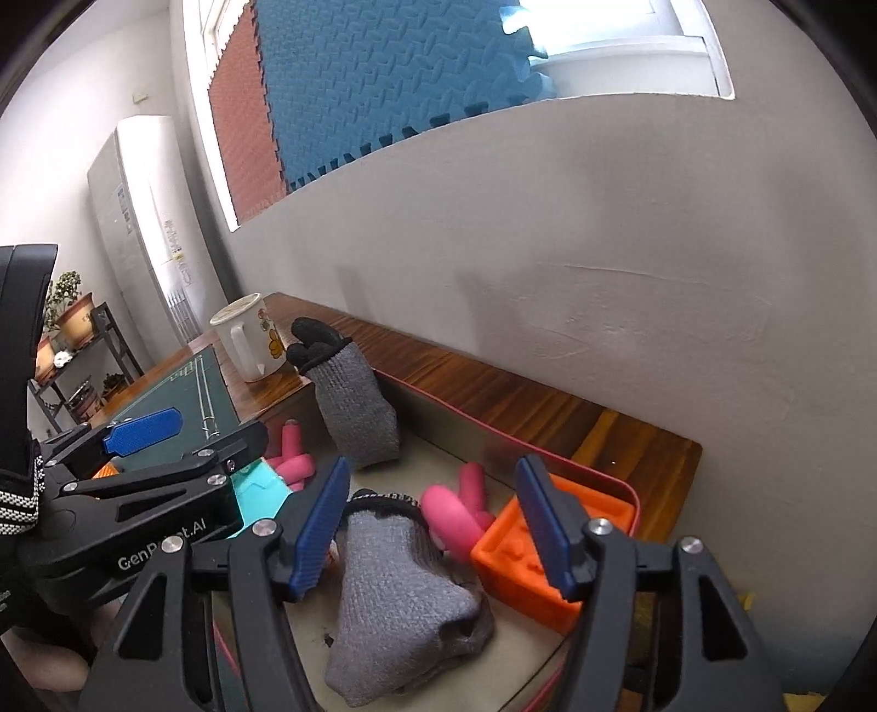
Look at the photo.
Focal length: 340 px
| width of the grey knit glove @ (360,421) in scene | 0.05 meters |
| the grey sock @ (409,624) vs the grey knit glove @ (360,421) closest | the grey sock |
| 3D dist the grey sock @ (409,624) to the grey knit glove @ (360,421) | 0.15 meters |
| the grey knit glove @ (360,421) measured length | 0.12 meters |
